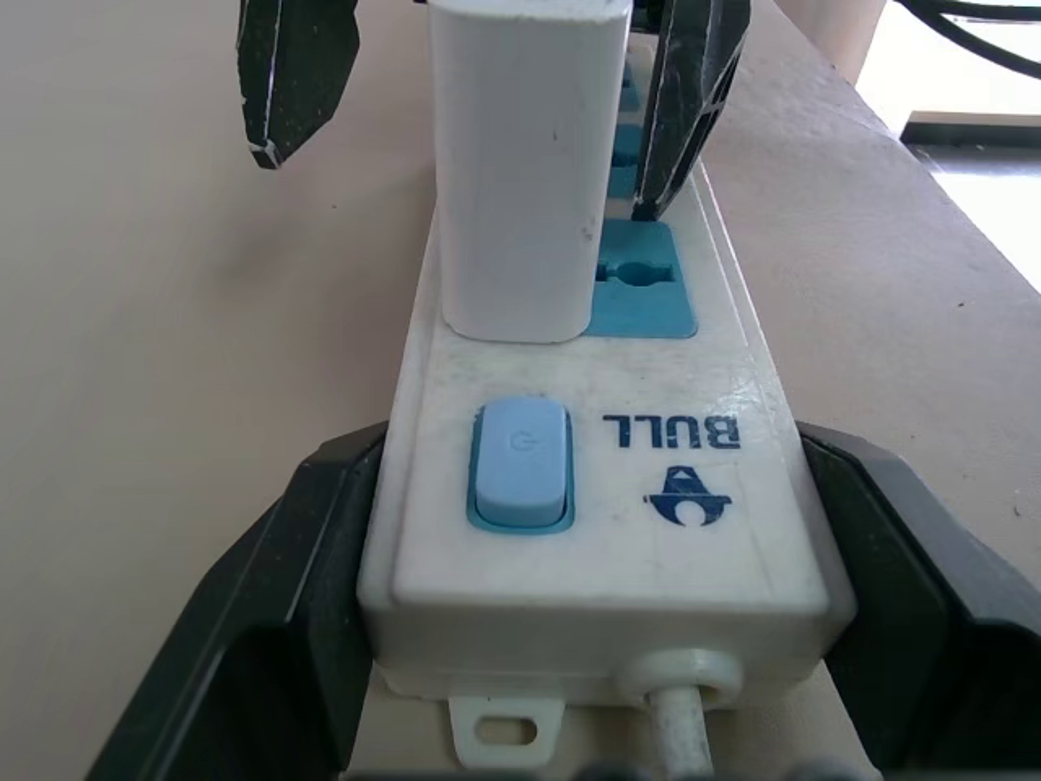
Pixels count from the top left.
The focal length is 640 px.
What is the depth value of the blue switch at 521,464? ~78 mm
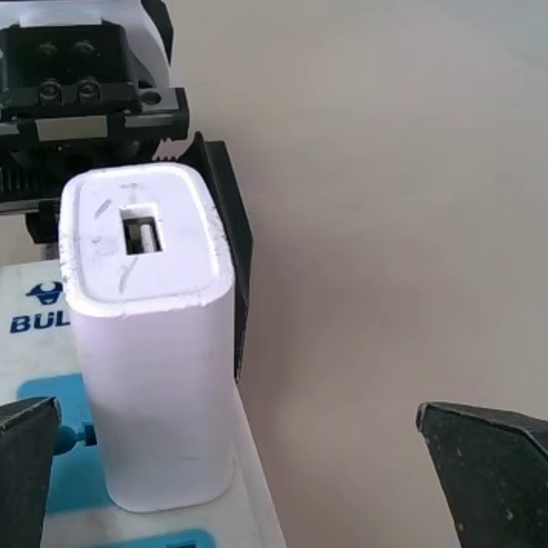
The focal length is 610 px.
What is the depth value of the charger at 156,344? ~89 mm
